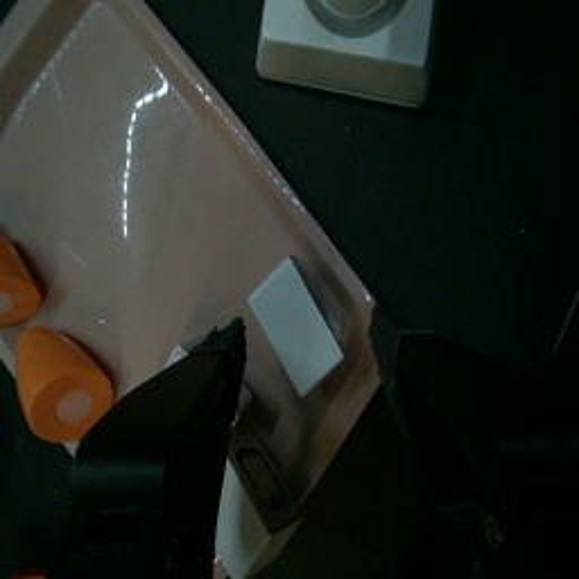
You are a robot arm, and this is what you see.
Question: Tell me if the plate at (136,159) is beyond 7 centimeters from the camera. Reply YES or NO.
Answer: YES

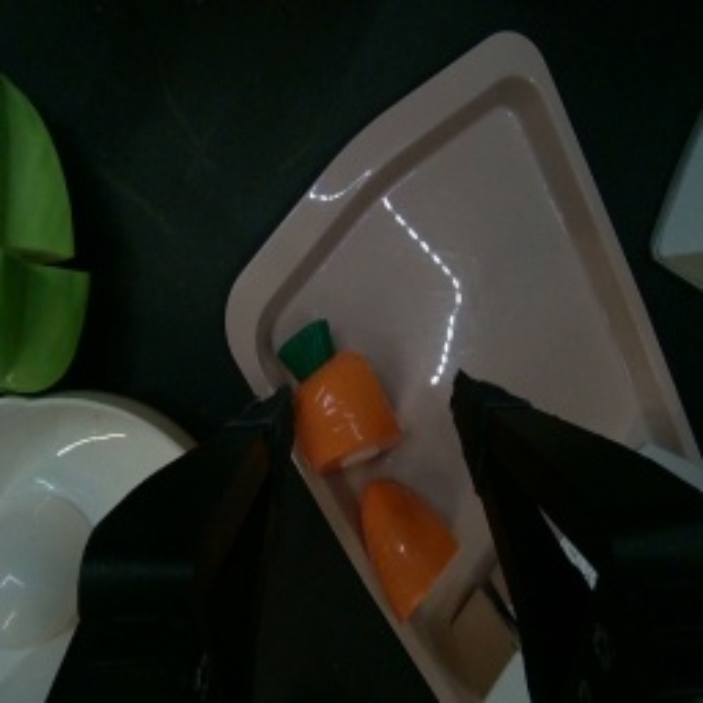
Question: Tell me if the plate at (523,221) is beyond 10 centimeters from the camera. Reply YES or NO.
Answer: YES

